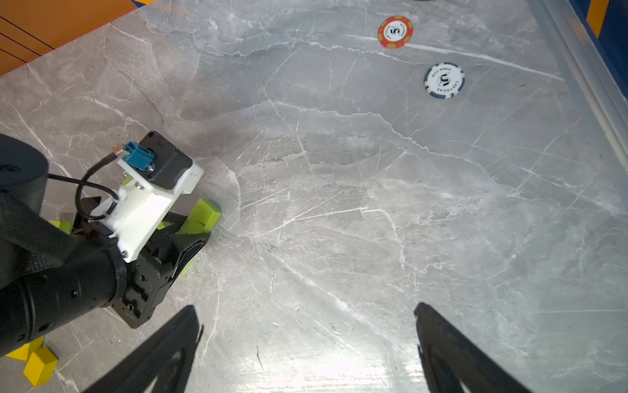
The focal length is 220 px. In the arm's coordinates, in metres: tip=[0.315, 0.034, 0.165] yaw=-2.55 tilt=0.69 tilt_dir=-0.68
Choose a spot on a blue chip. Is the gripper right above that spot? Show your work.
Blue chip: pixel (444, 81)
Where the gripper would land: (341, 269)
Offset right in the image ≈ 0.121 m
Offset up in the image ≈ 0.194 m
Image right, in the arm's axes = (cos(yaw), sin(yaw)) = (cos(-2.55), sin(-2.55)) = (-0.830, -0.558)
Image up, in the arm's axes = (-sin(yaw), cos(yaw)) = (0.558, -0.830)
Move = offset right × image right + offset up × image up = 0.121 × (-0.830, -0.558) + 0.194 × (0.558, -0.830) = (0.008, -0.229) m
Target = tip + move = (0.315, 0.034) + (0.008, -0.229) = (0.323, -0.195) m
Distance to move = √(0.008² + (-0.229)²) = 0.229 m
Lined up (within 0.02 m)? 0.229 ≥ 0.02, so no
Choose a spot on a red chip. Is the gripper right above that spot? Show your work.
Red chip: pixel (396, 32)
Where the gripper would land: (341, 269)
Offset right in the image ≈ 0.074 m
Offset up in the image ≈ 0.265 m
Image right, in the arm's axes = (cos(yaw), sin(yaw)) = (cos(-2.55), sin(-2.55)) = (-0.830, -0.558)
Image up, in the arm's axes = (-sin(yaw), cos(yaw)) = (0.558, -0.830)
Move = offset right × image right + offset up × image up = 0.074 × (-0.830, -0.558) + 0.265 × (0.558, -0.830) = (0.086, -0.261) m
Target = tip + move = (0.315, 0.034) + (0.086, -0.261) = (0.401, -0.227) m
Distance to move = √(0.086² + (-0.261)²) = 0.275 m
Lined up (within 0.02 m)? 0.275 ≥ 0.02, so no
